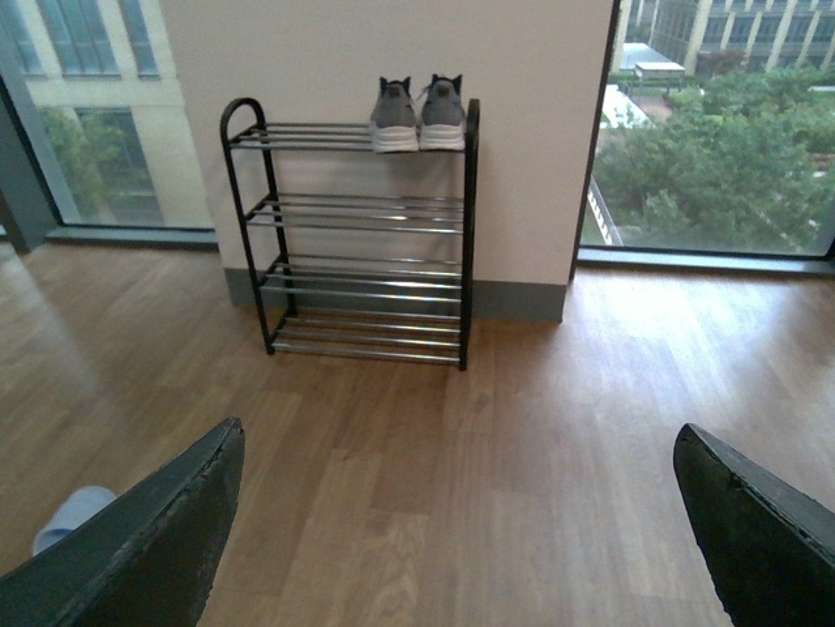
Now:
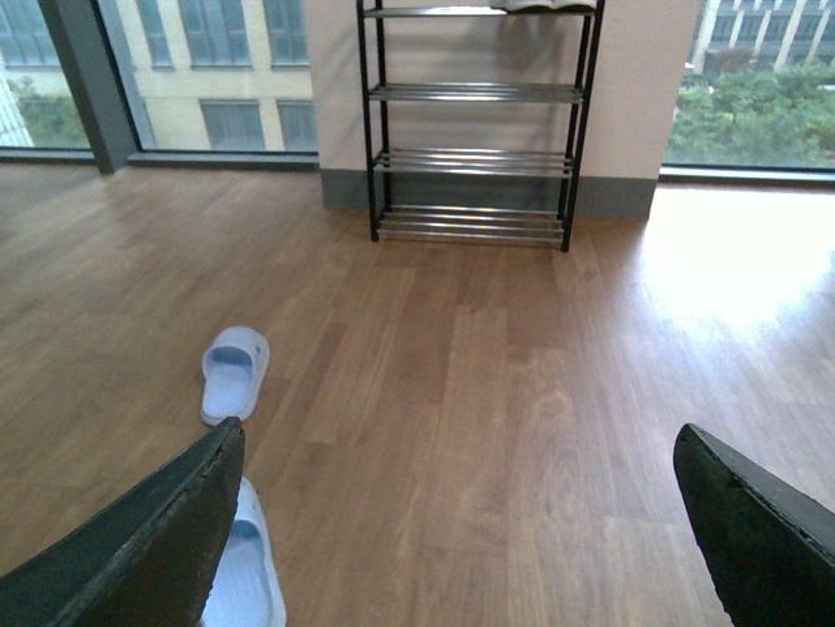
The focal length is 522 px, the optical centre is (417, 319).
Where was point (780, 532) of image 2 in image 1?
on the gripper
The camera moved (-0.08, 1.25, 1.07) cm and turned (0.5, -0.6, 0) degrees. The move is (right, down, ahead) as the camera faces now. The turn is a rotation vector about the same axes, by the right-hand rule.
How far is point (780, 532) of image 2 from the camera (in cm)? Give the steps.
Same point in image 1: it moves with the camera, so can't triangulate
Depth ≈ 7.3 cm
